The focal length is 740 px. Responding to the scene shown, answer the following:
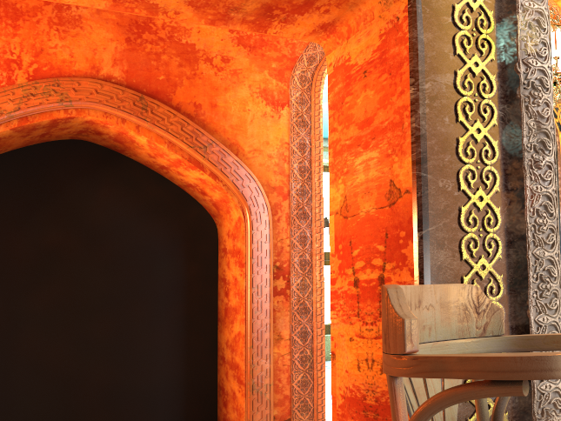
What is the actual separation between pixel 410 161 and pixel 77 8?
375 centimetres

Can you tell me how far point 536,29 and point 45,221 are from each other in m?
4.60

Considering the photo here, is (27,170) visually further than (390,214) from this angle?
Yes

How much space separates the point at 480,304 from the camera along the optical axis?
7.06 feet

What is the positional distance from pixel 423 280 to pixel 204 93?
11.9 feet

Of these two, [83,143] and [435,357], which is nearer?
[435,357]

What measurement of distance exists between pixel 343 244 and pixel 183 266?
312 cm

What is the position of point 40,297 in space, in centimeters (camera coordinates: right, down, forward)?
(-187, 72, 679)

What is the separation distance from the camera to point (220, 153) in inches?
257

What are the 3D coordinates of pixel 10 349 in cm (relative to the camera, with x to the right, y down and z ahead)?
(-204, 111, 668)

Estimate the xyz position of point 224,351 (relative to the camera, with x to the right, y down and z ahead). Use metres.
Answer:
(-0.44, 1.26, 6.94)

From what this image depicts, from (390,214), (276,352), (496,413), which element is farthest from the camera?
(276,352)

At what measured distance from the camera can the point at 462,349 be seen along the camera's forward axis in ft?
6.97

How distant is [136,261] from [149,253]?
12 centimetres

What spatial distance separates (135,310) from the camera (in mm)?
6995

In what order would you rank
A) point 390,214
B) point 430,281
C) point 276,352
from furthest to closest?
point 276,352, point 390,214, point 430,281

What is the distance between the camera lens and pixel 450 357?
156 centimetres

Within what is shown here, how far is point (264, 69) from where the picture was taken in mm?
6758

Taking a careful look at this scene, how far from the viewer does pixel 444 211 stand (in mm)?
3510

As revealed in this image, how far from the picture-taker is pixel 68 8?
632 centimetres

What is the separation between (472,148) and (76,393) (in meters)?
4.46

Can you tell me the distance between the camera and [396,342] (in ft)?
5.56

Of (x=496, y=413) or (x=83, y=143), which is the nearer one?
(x=496, y=413)
